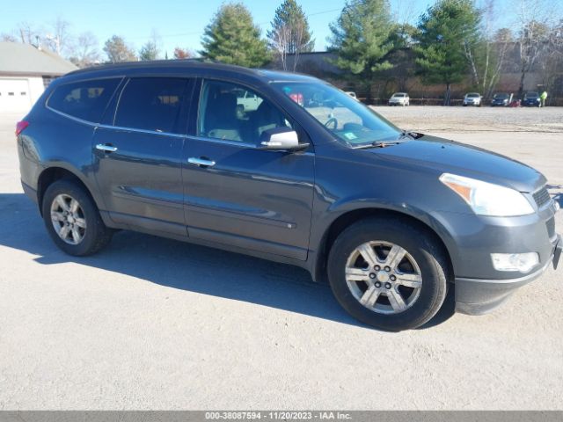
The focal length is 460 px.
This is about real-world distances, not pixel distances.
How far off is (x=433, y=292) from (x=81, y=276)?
310 cm

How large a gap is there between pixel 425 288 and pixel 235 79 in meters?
2.21

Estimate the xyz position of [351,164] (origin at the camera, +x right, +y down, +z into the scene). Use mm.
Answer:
(492, -325, 3258)

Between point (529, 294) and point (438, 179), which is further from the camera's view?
point (529, 294)

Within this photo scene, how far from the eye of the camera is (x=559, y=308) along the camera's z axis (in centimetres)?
358

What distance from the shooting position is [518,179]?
3174mm

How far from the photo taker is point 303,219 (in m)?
3.45

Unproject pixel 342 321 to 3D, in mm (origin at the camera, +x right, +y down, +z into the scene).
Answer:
(458, 827, 3471)

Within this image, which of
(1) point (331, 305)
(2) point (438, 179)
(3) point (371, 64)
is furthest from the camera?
(3) point (371, 64)

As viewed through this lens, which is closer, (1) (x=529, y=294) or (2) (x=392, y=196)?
(2) (x=392, y=196)

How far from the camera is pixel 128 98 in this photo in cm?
433

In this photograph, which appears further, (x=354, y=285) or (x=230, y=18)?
(x=230, y=18)

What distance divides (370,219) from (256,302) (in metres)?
1.19

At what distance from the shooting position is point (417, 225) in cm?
315

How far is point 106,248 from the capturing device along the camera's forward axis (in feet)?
16.4

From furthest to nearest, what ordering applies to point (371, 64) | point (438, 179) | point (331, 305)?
1. point (371, 64)
2. point (331, 305)
3. point (438, 179)

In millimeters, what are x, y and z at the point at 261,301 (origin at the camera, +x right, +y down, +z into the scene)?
(-161, 743, 3779)

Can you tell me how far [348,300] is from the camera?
3404 millimetres

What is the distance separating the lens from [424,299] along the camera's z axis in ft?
10.3

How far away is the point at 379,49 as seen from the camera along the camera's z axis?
5706cm

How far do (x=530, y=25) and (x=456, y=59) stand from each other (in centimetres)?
1047

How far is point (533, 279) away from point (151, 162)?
3090mm

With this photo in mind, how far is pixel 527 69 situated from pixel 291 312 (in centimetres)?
6234
